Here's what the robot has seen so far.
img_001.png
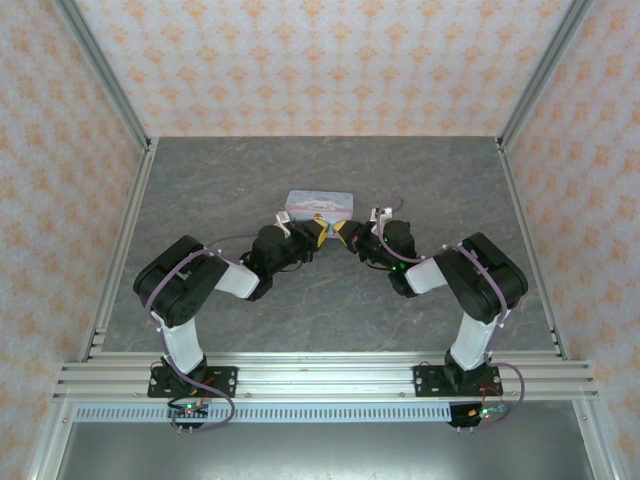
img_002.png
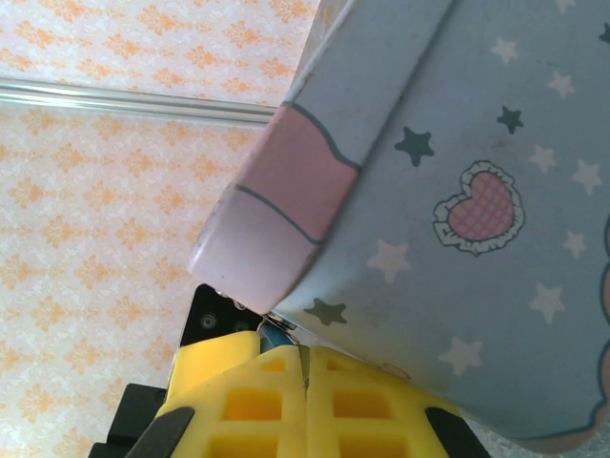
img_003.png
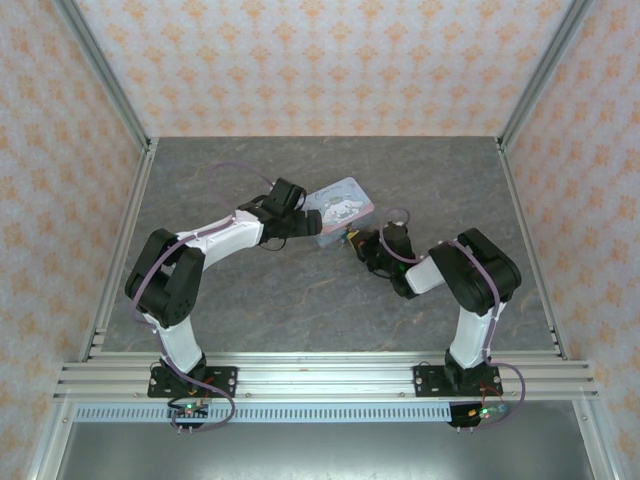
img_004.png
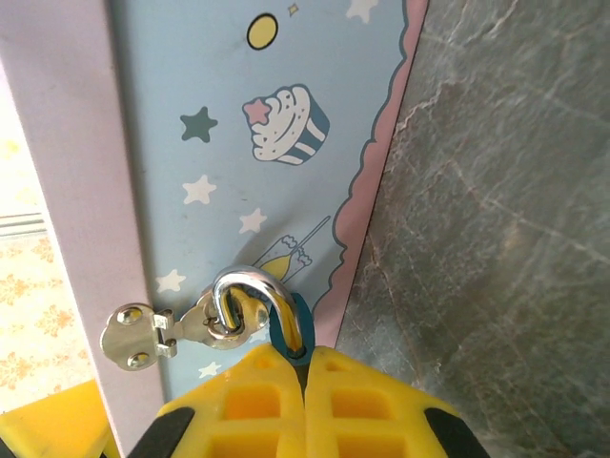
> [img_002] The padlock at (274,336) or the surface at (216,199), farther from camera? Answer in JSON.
{"estimate": "surface at (216,199)"}
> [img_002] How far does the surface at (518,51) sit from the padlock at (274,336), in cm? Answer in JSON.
{"estimate_cm": 9.7}
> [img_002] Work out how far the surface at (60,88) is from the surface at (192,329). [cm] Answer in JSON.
{"estimate_cm": 71.3}
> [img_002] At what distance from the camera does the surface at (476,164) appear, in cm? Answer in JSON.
{"estimate_cm": 7.0}
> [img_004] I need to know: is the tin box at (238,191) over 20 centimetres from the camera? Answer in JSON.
{"estimate": false}
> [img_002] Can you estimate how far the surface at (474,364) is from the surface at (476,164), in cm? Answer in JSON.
{"estimate_cm": 3.7}
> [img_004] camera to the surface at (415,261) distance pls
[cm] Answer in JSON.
{"estimate_cm": 9.1}
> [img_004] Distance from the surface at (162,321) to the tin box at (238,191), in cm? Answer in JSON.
{"estimate_cm": 3.6}
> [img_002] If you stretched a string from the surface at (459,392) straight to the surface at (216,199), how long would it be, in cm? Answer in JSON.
{"estimate_cm": 71.4}
